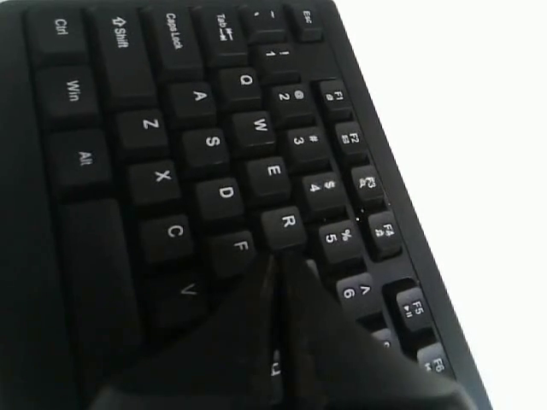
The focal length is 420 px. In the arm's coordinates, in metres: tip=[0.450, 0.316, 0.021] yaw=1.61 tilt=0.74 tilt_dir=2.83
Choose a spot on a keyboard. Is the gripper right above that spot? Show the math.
Keyboard: pixel (185, 138)
Spot straight below the gripper: (262, 308)
Offset right in the picture ≈ -0.029 m
Offset up in the picture ≈ 0.055 m
Picture right, in the arm's axes = (cos(yaw), sin(yaw)) = (cos(1.61), sin(1.61)) = (-0.039, 0.999)
Picture up, in the arm's axes = (-sin(yaw), cos(yaw)) = (-0.999, -0.039)
Move = offset right × picture right + offset up × picture up = -0.029 × (-0.039, 0.999) + 0.055 × (-0.999, -0.039) = (-0.054, -0.031) m
Target = tip + move = (0.450, 0.316) + (-0.054, -0.031) = (0.396, 0.285) m
Length of the move = √((-0.054)² + (-0.031)²) = 0.062 m
Lined up (within 0.02 m)? 0.062 ≥ 0.02, so no
